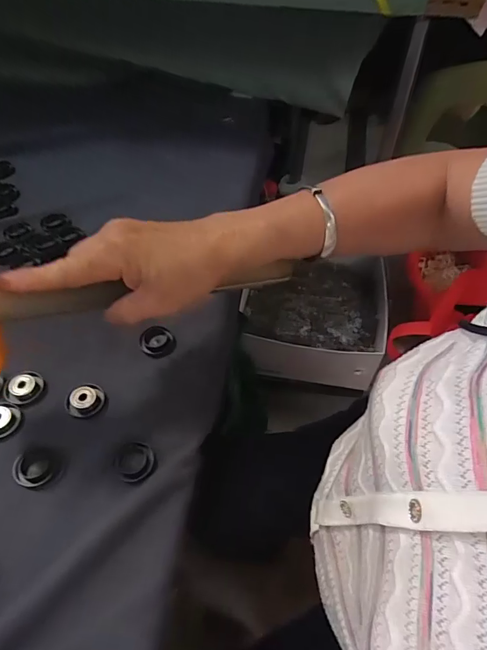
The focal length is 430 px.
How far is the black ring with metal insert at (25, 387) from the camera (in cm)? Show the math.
Endpoints: (5, 389), (45, 389)
Actual size ≈ 3.6 cm
Size in pixels = 45 − 5 = 40 px
Depth = focal length × actual size ÷ size in pixels = 430 × 3.6 ÷ 40 = 38.7 cm
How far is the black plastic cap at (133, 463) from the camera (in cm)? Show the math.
Endpoints: (114, 463), (157, 463)
Actual size ≈ 3.5 cm
Size in pixels = 157 − 114 = 43 px
Depth = focal length × actual size ÷ size in pixels = 430 × 3.5 ÷ 43 = 35.0 cm
